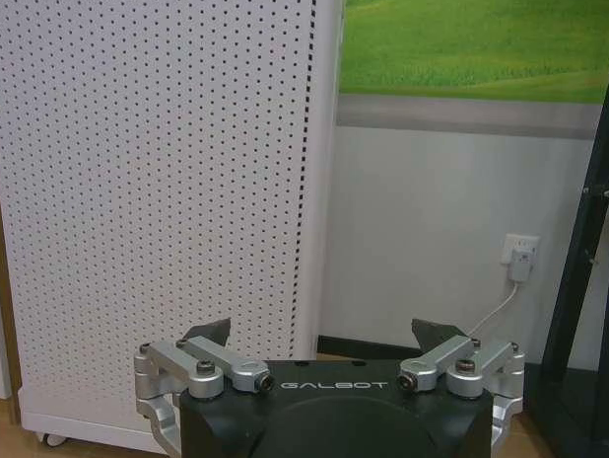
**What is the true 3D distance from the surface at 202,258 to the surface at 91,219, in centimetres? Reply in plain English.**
Somewhere around 19.9 cm.

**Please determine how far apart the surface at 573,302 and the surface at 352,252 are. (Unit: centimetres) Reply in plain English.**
Best guess: 55.9 cm.

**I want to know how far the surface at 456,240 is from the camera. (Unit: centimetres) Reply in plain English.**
It's about 108.0 cm away.

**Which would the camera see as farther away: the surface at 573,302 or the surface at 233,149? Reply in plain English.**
The surface at 573,302 is further.

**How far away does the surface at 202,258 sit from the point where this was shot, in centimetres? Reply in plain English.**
Estimated at 62.1 cm.

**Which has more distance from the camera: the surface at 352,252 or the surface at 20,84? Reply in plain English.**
The surface at 352,252, I'd say.

